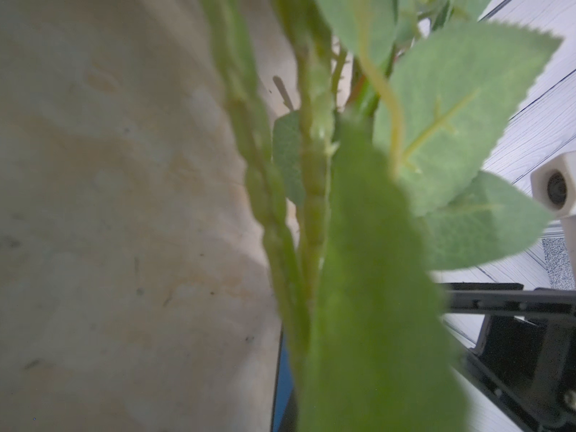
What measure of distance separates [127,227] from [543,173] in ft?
0.656

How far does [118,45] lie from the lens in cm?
7.3

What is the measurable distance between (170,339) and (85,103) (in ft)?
0.209

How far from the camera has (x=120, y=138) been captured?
71 millimetres

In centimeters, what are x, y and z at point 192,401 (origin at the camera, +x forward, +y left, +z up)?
(7.8, 3.0, -5.5)

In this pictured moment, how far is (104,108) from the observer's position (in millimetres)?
69

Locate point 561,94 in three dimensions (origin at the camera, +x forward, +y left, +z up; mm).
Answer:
(299, -376, 157)

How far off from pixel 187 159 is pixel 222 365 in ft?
0.225

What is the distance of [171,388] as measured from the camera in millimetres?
74

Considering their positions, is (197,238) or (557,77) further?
(557,77)

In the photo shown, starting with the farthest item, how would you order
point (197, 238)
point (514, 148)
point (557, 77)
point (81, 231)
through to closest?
point (514, 148), point (557, 77), point (197, 238), point (81, 231)

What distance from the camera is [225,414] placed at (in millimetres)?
86

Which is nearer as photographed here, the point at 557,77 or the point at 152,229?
the point at 152,229

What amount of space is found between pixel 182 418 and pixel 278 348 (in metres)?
0.044

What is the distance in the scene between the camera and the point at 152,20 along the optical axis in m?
0.081

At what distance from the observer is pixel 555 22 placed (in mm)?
248

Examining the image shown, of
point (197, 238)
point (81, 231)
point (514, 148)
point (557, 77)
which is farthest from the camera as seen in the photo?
point (514, 148)

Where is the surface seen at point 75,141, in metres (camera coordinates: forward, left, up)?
(0.064, 0.051, 0.017)

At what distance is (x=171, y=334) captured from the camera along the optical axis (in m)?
0.076

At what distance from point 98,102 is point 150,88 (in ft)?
0.050

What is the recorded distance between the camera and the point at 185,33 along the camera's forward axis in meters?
0.089

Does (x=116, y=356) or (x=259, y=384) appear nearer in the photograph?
(x=116, y=356)
